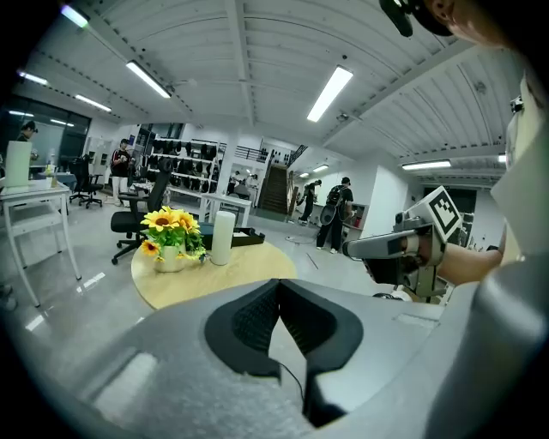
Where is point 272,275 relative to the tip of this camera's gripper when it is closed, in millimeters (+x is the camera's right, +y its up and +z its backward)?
(-20, -148, -310)

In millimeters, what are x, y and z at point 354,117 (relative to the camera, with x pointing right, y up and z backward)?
(1354, 1708, -1702)

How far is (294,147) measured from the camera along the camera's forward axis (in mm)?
4477

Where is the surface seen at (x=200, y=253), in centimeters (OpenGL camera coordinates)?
(-20.6, -9.9, -31.7)

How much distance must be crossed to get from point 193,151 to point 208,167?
65.1 centimetres

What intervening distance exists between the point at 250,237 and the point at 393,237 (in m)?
0.56

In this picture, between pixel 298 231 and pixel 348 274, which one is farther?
pixel 298 231

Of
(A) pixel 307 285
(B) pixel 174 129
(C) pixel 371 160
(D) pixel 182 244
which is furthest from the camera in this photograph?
(B) pixel 174 129

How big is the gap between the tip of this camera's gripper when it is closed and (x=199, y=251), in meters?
0.30

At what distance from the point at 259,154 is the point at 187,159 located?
270.3cm

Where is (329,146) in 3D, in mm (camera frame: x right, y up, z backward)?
(1571, 2068, -3352)

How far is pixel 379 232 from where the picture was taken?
9.545 ft

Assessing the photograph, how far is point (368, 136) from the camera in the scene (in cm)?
233.7

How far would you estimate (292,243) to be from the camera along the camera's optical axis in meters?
2.91

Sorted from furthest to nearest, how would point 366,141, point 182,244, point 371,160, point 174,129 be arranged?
1. point 174,129
2. point 371,160
3. point 366,141
4. point 182,244

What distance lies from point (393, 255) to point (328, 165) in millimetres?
5317

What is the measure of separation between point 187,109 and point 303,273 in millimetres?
4687

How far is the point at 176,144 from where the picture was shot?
2470 millimetres

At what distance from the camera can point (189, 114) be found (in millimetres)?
2642

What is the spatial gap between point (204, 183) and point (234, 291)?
3.20 meters

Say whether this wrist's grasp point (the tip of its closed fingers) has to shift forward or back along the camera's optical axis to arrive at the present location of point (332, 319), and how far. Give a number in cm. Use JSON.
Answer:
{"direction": "back", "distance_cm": 6.0}

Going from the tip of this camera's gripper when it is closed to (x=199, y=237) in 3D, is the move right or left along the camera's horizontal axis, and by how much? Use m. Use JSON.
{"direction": "left", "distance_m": 0.223}

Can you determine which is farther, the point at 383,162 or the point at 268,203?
the point at 268,203

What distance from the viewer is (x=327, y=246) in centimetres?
326.2

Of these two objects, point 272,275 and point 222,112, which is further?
point 222,112

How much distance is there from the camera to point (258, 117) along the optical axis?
2821mm

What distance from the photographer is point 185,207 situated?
2.87m
